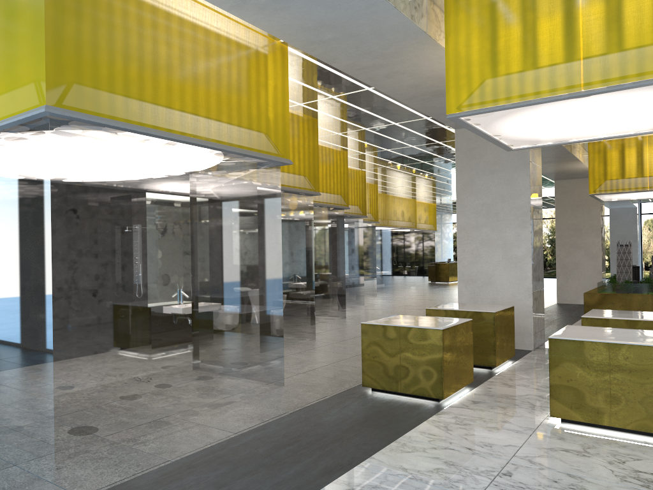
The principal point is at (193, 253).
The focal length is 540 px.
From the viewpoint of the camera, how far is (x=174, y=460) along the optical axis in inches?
239

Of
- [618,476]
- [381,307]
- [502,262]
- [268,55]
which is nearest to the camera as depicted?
[618,476]

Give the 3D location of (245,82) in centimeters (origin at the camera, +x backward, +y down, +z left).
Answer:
(-857, -269, -81)

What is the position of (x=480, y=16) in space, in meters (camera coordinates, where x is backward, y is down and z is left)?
(-7.17, -3.11, -3.78)

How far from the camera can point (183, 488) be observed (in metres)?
5.36

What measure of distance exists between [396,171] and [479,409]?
18.1 m

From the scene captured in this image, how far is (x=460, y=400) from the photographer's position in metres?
8.36

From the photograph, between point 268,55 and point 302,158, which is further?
point 302,158

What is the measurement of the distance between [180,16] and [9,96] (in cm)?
267

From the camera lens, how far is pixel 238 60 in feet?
27.7

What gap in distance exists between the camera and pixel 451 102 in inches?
292

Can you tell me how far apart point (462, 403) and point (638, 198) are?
17299mm

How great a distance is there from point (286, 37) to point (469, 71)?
98.3 inches

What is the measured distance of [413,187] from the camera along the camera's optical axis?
30.0 meters

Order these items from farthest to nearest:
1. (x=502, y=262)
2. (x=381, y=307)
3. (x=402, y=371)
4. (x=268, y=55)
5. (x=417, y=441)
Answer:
(x=381, y=307) > (x=502, y=262) > (x=268, y=55) > (x=402, y=371) > (x=417, y=441)

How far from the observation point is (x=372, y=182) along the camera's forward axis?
27.6m

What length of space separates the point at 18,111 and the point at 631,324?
999 cm

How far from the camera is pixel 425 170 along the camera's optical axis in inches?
944

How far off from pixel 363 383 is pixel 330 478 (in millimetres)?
3671

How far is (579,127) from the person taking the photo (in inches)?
324

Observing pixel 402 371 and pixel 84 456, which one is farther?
pixel 402 371

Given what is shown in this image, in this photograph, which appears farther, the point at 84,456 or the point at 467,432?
the point at 467,432

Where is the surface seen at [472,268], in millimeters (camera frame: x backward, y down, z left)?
(-13404, 385, -6844)
